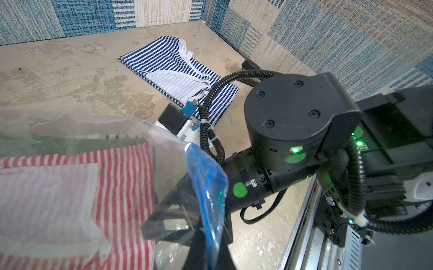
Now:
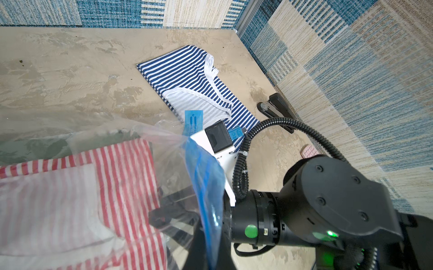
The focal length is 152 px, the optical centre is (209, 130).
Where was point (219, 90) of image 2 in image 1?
[196, 67]
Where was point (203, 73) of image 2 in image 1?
[179, 56]
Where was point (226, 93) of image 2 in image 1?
[203, 69]
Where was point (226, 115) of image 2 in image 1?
[205, 85]
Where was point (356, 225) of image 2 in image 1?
moved
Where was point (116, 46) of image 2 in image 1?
[98, 47]
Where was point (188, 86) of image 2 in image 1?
[168, 68]
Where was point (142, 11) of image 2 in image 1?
[115, 15]
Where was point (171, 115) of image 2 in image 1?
[157, 92]
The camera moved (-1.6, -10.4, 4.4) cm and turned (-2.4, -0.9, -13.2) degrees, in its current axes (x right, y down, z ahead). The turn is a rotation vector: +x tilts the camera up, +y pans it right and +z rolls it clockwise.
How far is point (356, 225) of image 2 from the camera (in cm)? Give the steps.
In image 1: it moved, so can't triangulate
Depth ≈ 10.8 cm
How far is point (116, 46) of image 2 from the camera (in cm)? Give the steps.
In image 1: (98, 47)
Lens distortion: small
Without the rotation = (98, 47) rotated by (2.4, 0.9, 13.2) degrees = (121, 16)
Parallax in y = 16 − 46 = -30 px
Pixels from centre = 16 − 130 = -114 px
Depth = (focal length × move down − pixels from centre × move ahead) / parallax = (152 × (-10.4) − (-114) × 4.4) / (-30) = (-1580.8 − (-501.6)) / (-30) = -1079.2 / (-30) = 36.0 cm
